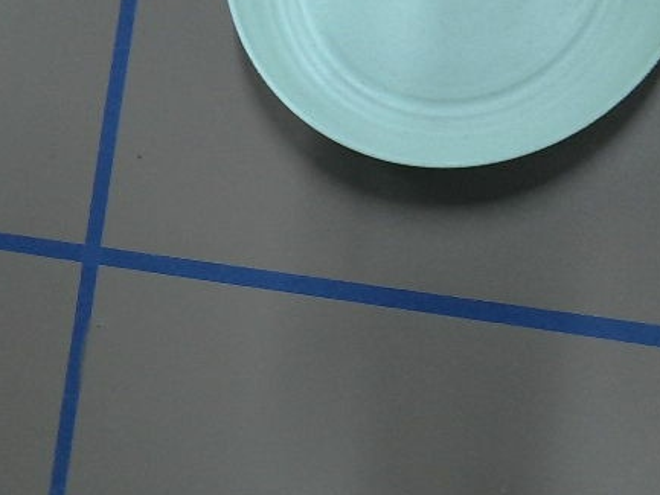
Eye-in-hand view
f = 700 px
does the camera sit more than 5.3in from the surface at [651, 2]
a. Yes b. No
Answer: a.
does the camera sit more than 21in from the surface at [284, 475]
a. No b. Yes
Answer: a.
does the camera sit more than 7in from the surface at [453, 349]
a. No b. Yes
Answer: b.
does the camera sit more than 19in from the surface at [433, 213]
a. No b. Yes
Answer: a.
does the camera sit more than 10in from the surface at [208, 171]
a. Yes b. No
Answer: a.
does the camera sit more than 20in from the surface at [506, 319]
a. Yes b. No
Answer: b.
